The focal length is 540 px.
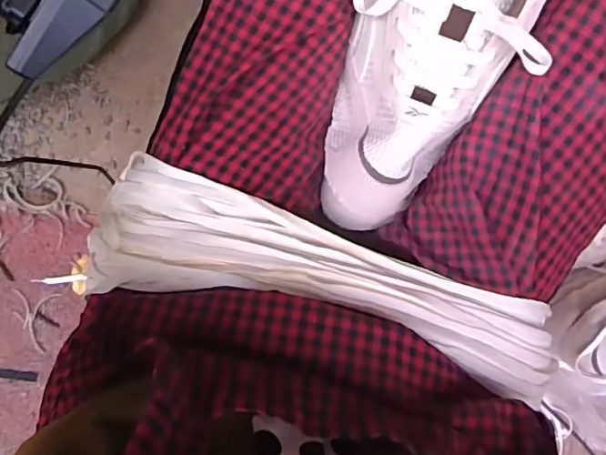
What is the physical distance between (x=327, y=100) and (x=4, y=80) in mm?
640

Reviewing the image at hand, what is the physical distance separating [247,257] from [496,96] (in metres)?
0.203

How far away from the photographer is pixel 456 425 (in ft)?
1.017

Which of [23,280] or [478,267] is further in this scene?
[23,280]

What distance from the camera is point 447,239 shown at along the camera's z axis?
0.398 metres

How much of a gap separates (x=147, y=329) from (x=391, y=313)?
15.9 centimetres

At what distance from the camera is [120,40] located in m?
0.801

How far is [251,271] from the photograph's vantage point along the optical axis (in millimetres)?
363

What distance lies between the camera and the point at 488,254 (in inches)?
14.79

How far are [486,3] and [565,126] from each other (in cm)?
9.8

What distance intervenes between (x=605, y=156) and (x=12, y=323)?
0.754 m

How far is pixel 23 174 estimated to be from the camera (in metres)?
0.777

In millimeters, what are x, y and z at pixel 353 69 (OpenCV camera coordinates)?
(37, -115, 393)

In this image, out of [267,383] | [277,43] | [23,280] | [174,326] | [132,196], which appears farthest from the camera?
[23,280]

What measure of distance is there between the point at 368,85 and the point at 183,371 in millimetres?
234

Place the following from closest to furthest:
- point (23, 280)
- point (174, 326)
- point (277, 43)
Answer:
point (174, 326)
point (277, 43)
point (23, 280)

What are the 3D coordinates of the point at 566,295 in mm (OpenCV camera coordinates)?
(357, 92, 731)

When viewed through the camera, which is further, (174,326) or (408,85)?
(408,85)

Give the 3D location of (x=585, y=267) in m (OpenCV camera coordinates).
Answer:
(0.386, 0.054, 0.737)

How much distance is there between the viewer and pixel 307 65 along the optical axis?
1.219 ft

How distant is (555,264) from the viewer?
0.388m

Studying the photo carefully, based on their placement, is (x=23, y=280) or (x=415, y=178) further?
(x=23, y=280)

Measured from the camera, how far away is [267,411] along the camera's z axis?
25.7cm
